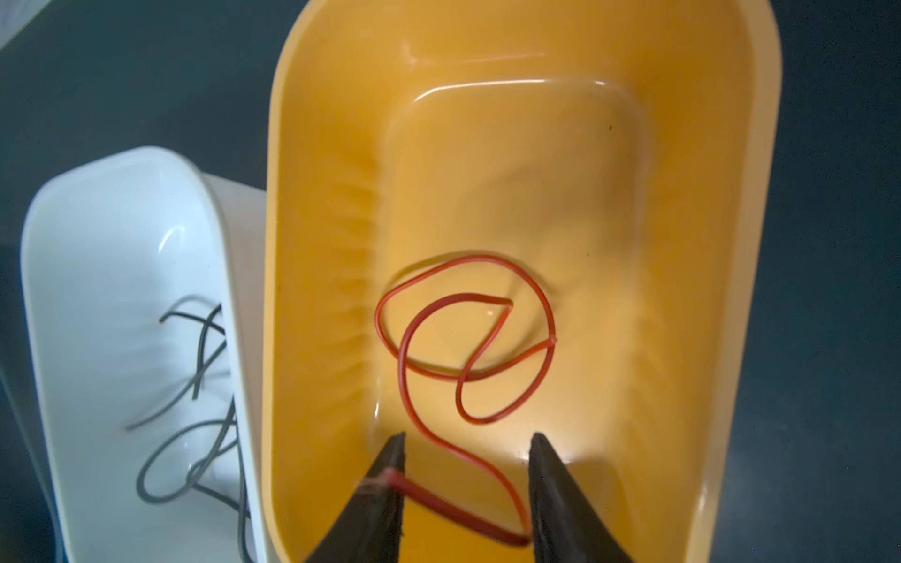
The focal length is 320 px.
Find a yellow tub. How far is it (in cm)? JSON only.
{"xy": [331, 195], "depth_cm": 14.9}
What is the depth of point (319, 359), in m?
0.152
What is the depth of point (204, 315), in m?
0.229
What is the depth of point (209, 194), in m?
0.137
